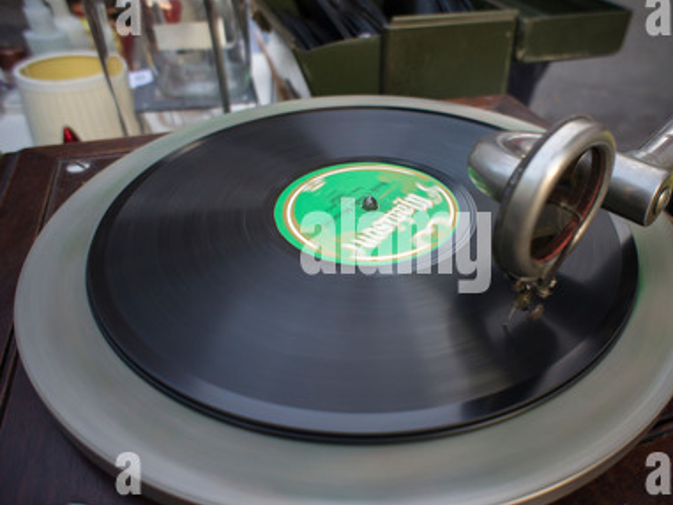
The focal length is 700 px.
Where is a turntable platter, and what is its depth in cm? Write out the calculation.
Position in the image: (343, 468)
Opposite edges: (20, 346), (672, 394)
Apparent size = sqrt((672 - 20)^2 + (394 - 346)^2) = 654 px
True size ≈ 24.6 cm
Distance = focal length * true size / apparent size = 700 * 24.6 / 654 = 26.3 cm
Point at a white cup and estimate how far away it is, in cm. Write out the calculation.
Position in the image: (75, 97)
Opposite edges: (16, 85), (133, 108)
Apparent size = sqrt((133 - 16)^2 + (108 - 85)^2) = 119 px
True size ≈ 9.4 cm
Distance = focal length * true size / apparent size = 700 * 9.4 / 119 = 55.3 cm
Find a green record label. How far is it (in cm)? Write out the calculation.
Position in the image: (366, 212)
Opposite edges: (274, 214), (458, 212)
Apparent size = sqrt((458 - 274)^2 + (214 - 212)^2) = 184 px
True size ≈ 9.8 cm
Distance = focal length * true size / apparent size = 700 * 9.8 / 184 = 37.3 cm
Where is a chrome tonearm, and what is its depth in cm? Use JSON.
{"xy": [604, 175], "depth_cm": 27.6}
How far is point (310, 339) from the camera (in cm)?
28.9
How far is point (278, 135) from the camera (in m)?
0.428
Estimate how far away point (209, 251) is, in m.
0.331
